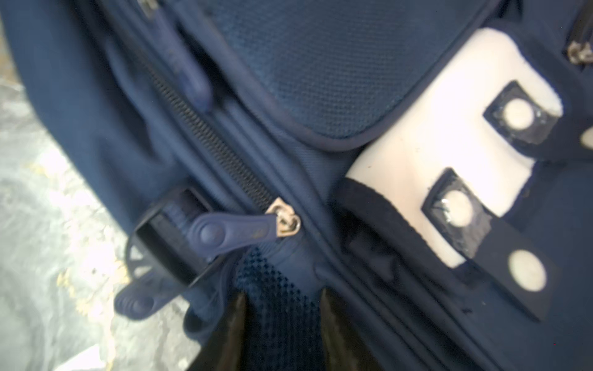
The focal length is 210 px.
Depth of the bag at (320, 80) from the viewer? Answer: Close to 0.071 m.
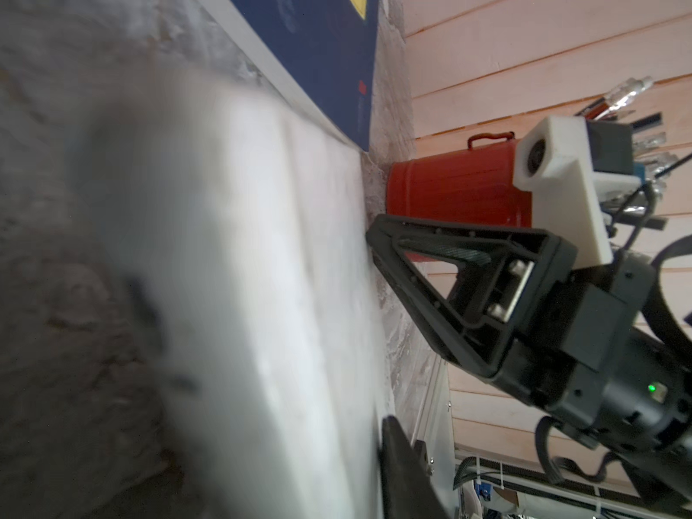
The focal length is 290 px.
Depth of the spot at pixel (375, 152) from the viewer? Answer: Close to 0.231 m.
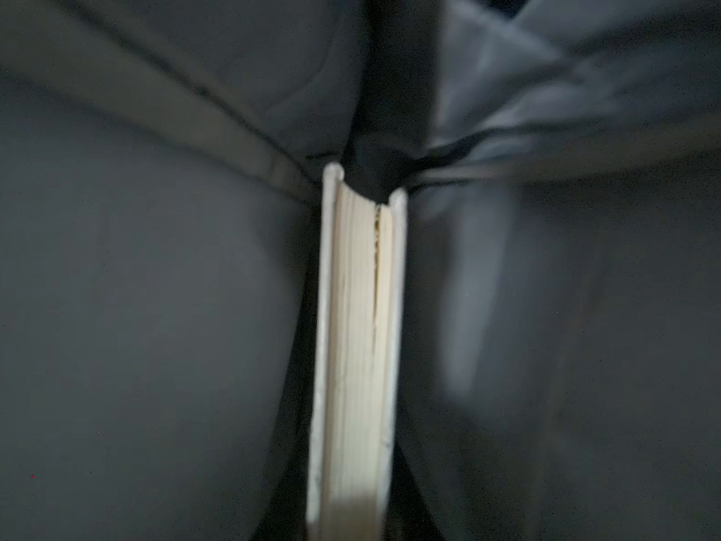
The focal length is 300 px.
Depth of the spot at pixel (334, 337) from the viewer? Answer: Close to 0.062 m.
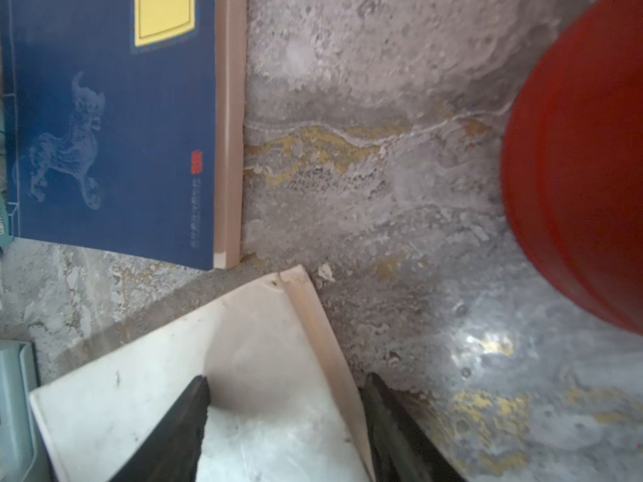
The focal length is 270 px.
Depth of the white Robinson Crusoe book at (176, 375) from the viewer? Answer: Close to 0.096 m.
